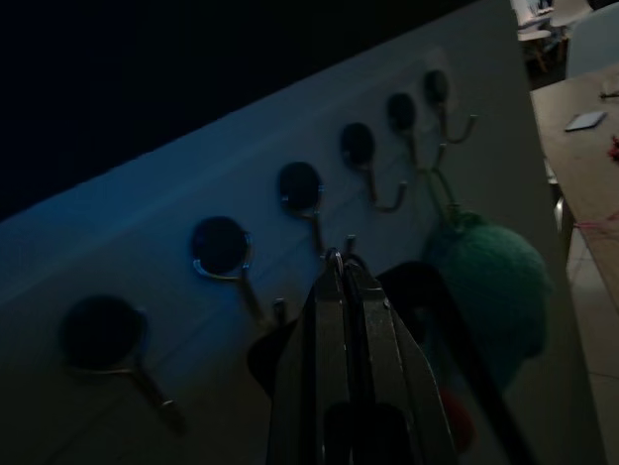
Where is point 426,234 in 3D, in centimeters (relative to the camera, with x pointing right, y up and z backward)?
(6.8, -0.1, -23.1)

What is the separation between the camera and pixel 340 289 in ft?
0.315

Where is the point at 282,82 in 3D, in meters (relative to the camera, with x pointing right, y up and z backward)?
(-0.011, 0.062, -0.163)

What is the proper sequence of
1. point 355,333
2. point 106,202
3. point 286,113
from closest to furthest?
point 355,333, point 106,202, point 286,113

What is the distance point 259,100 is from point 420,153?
0.365 feet

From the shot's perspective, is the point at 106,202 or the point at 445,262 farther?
the point at 445,262

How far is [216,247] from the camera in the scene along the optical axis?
5.27 inches

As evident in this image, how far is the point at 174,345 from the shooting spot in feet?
0.403

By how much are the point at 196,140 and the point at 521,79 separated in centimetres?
33.0

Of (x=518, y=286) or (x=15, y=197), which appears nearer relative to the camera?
(x=15, y=197)

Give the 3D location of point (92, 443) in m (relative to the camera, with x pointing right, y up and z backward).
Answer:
(-0.059, -0.058, -0.107)

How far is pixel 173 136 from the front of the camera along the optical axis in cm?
13.0

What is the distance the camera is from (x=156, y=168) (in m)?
0.126

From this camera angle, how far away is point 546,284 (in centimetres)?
21.7

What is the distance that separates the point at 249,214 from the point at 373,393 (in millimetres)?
90

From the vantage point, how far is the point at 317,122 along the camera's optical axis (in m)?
0.173

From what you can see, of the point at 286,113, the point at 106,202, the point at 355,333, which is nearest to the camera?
the point at 355,333

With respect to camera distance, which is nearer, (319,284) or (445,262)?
(319,284)

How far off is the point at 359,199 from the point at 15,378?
0.469 feet

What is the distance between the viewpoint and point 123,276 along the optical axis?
0.116 metres

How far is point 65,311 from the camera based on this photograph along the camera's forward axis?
0.346 feet

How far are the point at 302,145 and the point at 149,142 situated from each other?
6.4 centimetres

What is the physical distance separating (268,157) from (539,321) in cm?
17.5
